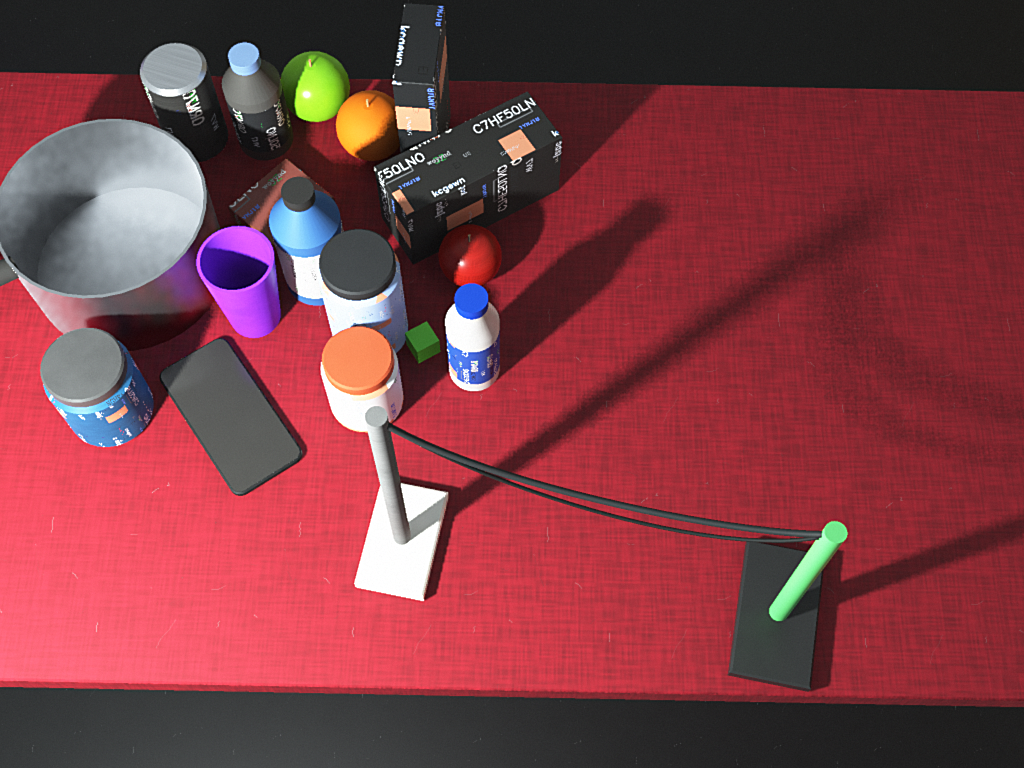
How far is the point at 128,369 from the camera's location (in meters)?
1.198

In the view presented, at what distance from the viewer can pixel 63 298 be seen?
1204mm

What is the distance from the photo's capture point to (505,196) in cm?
133.6

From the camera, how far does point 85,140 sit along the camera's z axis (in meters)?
1.299

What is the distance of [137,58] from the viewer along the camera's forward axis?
100.27 inches

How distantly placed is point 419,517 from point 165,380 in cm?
29.0

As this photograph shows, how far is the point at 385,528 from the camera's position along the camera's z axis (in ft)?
3.973

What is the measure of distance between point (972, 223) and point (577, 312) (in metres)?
0.429

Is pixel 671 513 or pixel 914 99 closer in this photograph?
pixel 671 513

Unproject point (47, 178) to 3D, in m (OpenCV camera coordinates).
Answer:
(-0.463, -0.205, 1.307)

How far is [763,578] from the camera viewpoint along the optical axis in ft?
3.915

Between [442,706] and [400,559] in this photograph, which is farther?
[442,706]

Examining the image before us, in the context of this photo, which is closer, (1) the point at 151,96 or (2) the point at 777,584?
(2) the point at 777,584

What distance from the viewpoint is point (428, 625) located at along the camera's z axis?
1188mm

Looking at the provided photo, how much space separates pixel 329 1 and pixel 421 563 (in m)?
1.712

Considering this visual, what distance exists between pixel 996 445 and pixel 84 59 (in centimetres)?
194.7

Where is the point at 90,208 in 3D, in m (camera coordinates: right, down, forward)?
(-0.440, -0.183, 1.369)
